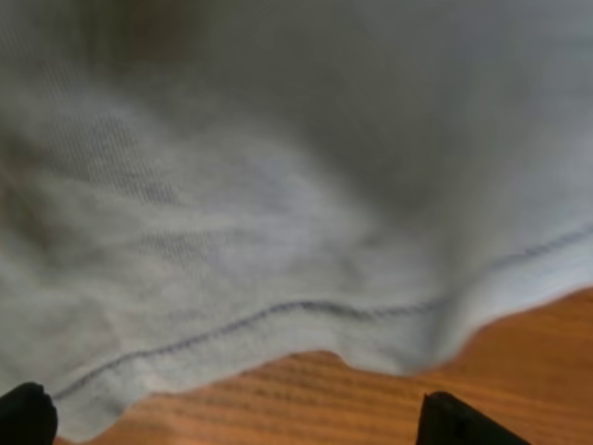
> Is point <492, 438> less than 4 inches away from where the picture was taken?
yes
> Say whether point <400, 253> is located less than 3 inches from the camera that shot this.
no
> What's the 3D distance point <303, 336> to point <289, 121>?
roughly 2.3 inches
